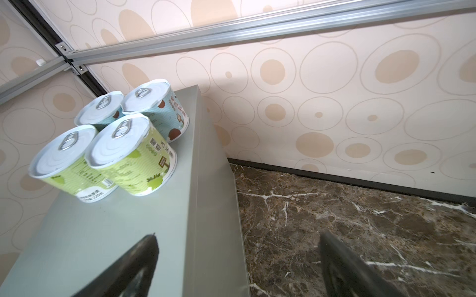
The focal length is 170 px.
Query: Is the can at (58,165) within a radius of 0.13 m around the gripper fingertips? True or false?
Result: False
